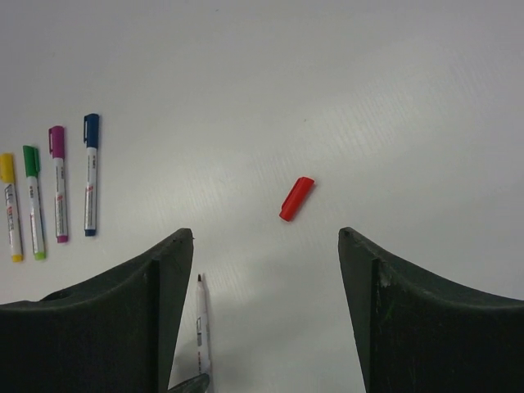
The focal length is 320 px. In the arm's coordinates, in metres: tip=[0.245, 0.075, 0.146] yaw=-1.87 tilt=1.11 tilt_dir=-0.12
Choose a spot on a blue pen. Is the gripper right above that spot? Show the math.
Blue pen: pixel (92, 120)
Going straight down, the gripper lands at: (320, 247)
Error right in the image ~ -0.253 m
Error up in the image ~ 0.146 m
Image right, in the arm's axes = (cos(yaw), sin(yaw)) = (cos(-1.87), sin(-1.87)) = (-0.295, -0.956)
Image up, in the arm's axes = (-sin(yaw), cos(yaw)) = (0.956, -0.295)
Move = error right * image right + error up * image up = -0.253 * (-0.295, -0.956) + 0.146 * (0.956, -0.295) = (0.214, 0.199) m
Goal = tip + move = (0.245, 0.075) + (0.214, 0.199) = (0.459, 0.274) m
Distance to move = sqrt(0.214**2 + 0.199**2) = 0.292 m
Lined up (within 0.02 m)? 0.292 >= 0.02, so no
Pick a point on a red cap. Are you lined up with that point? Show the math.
Red cap: pixel (303, 186)
Going straight down, the gripper lands at: (320, 247)
Error right in the image ~ -0.012 m
Error up in the image ~ 0.051 m
Image right, in the arm's axes = (cos(yaw), sin(yaw)) = (cos(-1.87), sin(-1.87)) = (-0.295, -0.956)
Image up, in the arm's axes = (-sin(yaw), cos(yaw)) = (0.956, -0.295)
Move = error right * image right + error up * image up = -0.012 * (-0.295, -0.956) + 0.051 * (0.956, -0.295) = (0.052, -0.004) m
Goal = tip + move = (0.245, 0.075) + (0.052, -0.004) = (0.297, 0.071) m
Distance to move = sqrt(0.052**2 + (-0.004)**2) = 0.052 m
Lined up (within 0.02 m)? 0.052 >= 0.02, so no
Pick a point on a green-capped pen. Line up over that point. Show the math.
Green-capped pen: pixel (31, 157)
Going straight down, the gripper lands at: (320, 247)
Error right in the image ~ -0.346 m
Error up in the image ~ 0.113 m
Image right, in the arm's axes = (cos(yaw), sin(yaw)) = (cos(-1.87), sin(-1.87)) = (-0.295, -0.956)
Image up, in the arm's axes = (-sin(yaw), cos(yaw)) = (0.956, -0.295)
Move = error right * image right + error up * image up = -0.346 * (-0.295, -0.956) + 0.113 * (0.956, -0.295) = (0.210, 0.297) m
Goal = tip + move = (0.245, 0.075) + (0.210, 0.297) = (0.455, 0.372) m
Distance to move = sqrt(0.210**2 + 0.297**2) = 0.364 m
Lined up before moving (within 0.02 m)? 0.364 >= 0.02, so no
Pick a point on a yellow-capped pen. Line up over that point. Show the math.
Yellow-capped pen: pixel (6, 159)
Going straight down, the gripper lands at: (320, 247)
Error right in the image ~ -0.389 m
Error up in the image ~ 0.115 m
Image right, in the arm's axes = (cos(yaw), sin(yaw)) = (cos(-1.87), sin(-1.87)) = (-0.295, -0.956)
Image up, in the arm's axes = (-sin(yaw), cos(yaw)) = (0.956, -0.295)
Move = error right * image right + error up * image up = -0.389 * (-0.295, -0.956) + 0.115 * (0.956, -0.295) = (0.225, 0.338) m
Goal = tip + move = (0.245, 0.075) + (0.225, 0.338) = (0.470, 0.413) m
Distance to move = sqrt(0.225**2 + 0.338**2) = 0.406 m
Lined up before moving (within 0.02 m)? 0.406 >= 0.02, so no
